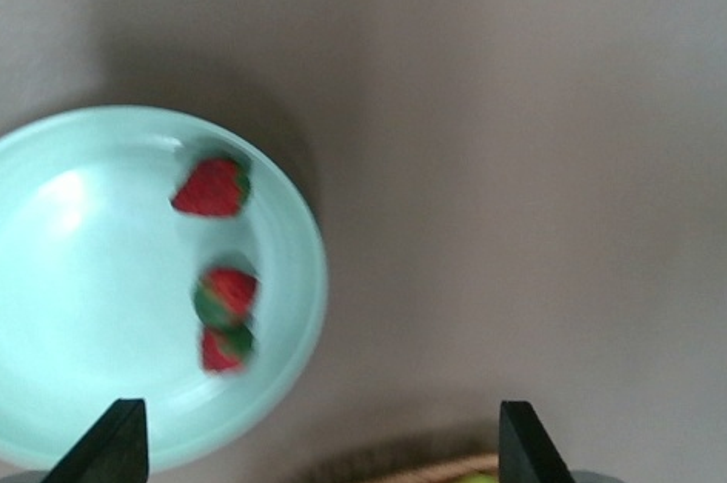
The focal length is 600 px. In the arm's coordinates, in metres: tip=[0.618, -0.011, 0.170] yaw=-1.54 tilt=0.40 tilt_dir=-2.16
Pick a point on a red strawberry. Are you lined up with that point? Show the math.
Red strawberry: pixel (216, 188)
Going straight down, the gripper lands at: (237, 208)
Offset right in the picture ≈ -0.012 m
Offset up in the picture ≈ 0.020 m
Picture right, in the arm's axes = (cos(yaw), sin(yaw)) = (cos(-1.54), sin(-1.54)) = (0.031, -1.000)
Picture up, in the arm's axes = (-sin(yaw), cos(yaw)) = (1.000, 0.031)
Move = offset right · picture right + offset up · picture up = -0.012 · (0.031, -1.000) + 0.020 · (1.000, 0.031) = (0.020, 0.013) m
New position = tip + move = (0.618, -0.011) + (0.020, 0.013) = (0.638, 0.002) m
Distance to move = √(0.020² + 0.013²) = 0.024 m
Lined up (within 0.02 m)? 0.024 ≥ 0.02, so no
